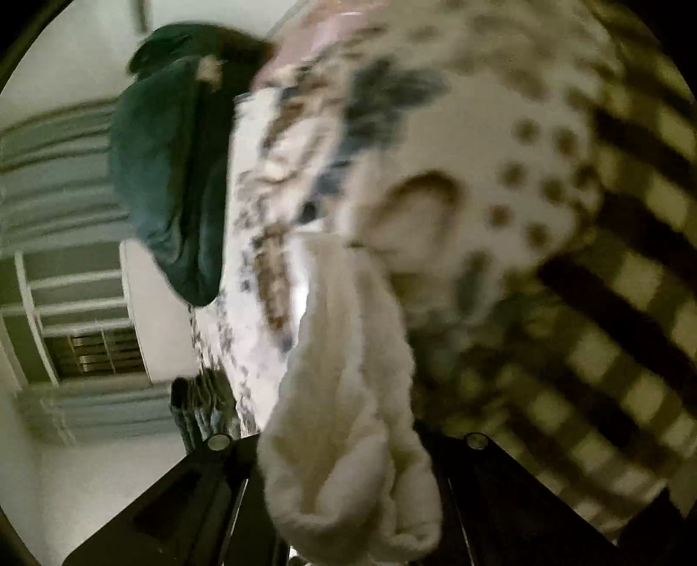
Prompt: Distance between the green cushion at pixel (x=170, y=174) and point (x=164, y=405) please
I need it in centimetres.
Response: around 230.8 cm

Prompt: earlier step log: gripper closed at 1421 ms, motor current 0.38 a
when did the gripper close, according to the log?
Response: at 1421 ms

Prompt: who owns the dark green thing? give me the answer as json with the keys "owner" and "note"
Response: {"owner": null, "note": "can't tell who owns it from a photo"}

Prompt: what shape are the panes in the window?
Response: they're rectangular.

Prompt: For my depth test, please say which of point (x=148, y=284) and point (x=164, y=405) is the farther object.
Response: point (x=164, y=405)

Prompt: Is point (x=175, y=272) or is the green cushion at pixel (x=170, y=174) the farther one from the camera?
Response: point (x=175, y=272)

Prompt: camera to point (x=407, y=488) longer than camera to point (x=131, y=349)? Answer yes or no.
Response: no

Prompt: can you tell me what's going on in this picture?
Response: it's a sideways view of a room with curtains and a window, where a gripper is holding up some fabric next to patterned bedding.

